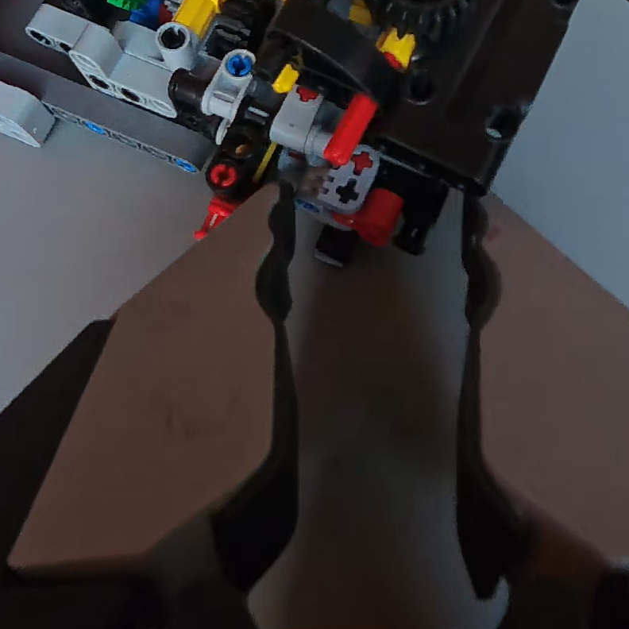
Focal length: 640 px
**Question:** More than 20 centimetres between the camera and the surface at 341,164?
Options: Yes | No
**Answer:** No

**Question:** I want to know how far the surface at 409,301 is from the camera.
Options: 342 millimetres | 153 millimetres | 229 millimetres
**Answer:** 153 millimetres

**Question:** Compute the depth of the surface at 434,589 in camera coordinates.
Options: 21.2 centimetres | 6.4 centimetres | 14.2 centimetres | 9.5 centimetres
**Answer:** 14.2 centimetres

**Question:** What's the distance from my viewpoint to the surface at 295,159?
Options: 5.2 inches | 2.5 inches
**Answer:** 5.2 inches

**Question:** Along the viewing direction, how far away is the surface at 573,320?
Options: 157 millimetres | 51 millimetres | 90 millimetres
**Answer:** 90 millimetres

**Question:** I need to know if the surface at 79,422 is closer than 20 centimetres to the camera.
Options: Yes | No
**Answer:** Yes

